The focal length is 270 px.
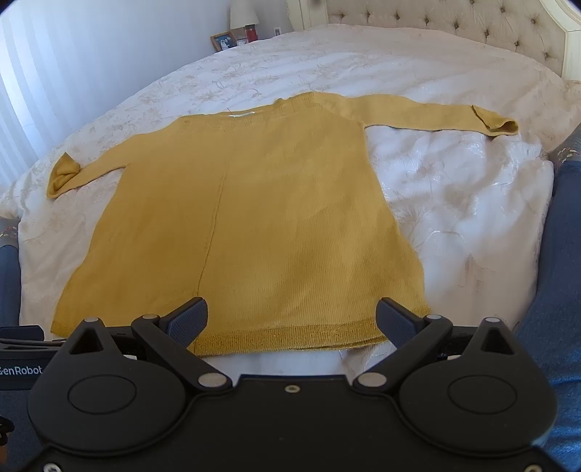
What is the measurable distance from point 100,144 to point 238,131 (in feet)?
1.44

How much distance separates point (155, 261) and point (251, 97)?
43.6cm

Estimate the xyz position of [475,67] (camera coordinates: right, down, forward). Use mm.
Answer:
(536, -496, 541)

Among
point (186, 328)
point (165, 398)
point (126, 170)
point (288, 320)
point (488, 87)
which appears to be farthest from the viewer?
point (488, 87)

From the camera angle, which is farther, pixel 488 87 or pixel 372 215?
pixel 488 87

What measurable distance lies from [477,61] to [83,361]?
102.1 centimetres

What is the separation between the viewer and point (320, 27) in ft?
3.35

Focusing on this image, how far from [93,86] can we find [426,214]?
168.6 centimetres

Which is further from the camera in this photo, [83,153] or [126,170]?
[83,153]

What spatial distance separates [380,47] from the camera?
2.338 feet

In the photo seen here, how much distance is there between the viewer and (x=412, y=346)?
69 millimetres

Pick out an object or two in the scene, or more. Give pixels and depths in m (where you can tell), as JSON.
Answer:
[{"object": "red candle jar", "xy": [252, 33], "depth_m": 1.279}, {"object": "white shade", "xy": [244, 13], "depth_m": 1.332}, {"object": "wide bed", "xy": [453, 203], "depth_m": 0.263}, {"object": "button-tufted headboard", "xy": [453, 25]}]

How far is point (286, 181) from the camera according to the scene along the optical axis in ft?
1.03

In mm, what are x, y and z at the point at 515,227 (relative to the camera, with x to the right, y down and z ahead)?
(242, -10, 221)

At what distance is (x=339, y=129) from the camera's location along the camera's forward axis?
386mm

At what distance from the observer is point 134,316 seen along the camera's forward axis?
0.22 metres

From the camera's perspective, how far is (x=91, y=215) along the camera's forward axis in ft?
1.15

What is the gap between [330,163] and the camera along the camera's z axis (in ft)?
1.07
